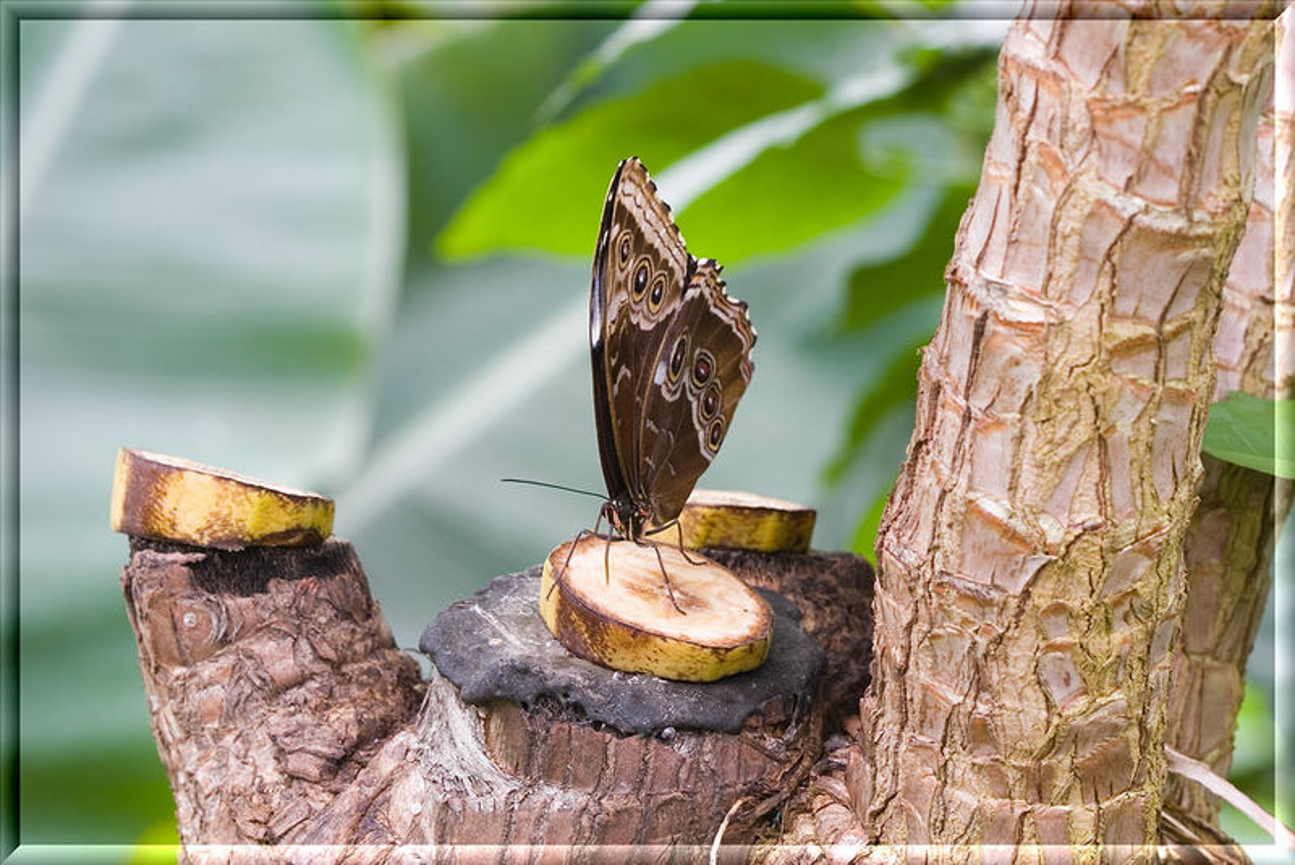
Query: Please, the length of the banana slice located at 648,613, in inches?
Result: 1.7 inches
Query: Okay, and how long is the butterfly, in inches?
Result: 2.8 inches
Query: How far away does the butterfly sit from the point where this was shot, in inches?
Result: 12.0 inches
